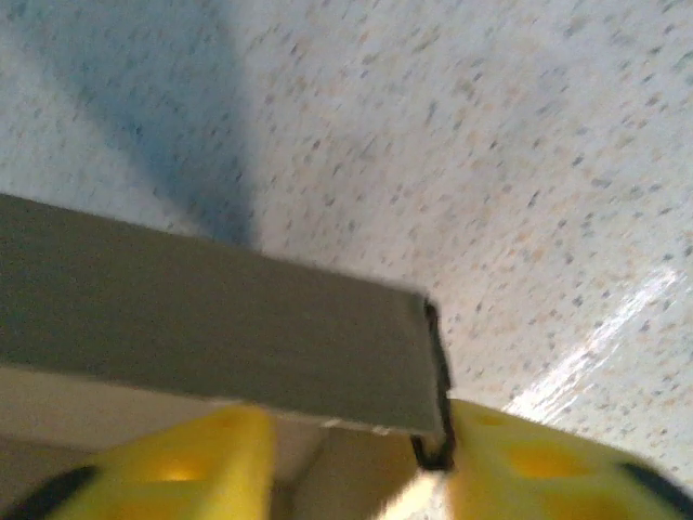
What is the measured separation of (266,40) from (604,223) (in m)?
0.13

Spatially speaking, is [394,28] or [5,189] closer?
[394,28]

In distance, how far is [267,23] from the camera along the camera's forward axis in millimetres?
150

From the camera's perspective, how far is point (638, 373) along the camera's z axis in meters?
0.15

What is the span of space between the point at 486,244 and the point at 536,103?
0.163 feet

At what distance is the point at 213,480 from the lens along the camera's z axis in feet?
0.20

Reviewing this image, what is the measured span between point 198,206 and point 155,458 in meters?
0.14

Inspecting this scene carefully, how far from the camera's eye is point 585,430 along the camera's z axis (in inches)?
6.70

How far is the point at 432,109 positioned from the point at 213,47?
0.284ft

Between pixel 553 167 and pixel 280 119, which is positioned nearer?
pixel 553 167

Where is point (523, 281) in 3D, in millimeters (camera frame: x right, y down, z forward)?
(65, 6, 156)

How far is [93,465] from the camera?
0.07m

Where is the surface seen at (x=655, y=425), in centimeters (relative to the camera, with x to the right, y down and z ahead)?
(11.8, 6.2, 16.0)

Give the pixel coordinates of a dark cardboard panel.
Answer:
(218, 314)

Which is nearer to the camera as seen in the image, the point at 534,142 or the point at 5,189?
the point at 534,142

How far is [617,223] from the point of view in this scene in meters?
0.14

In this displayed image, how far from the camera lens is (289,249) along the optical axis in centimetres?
18.2

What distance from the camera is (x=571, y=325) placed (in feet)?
0.51
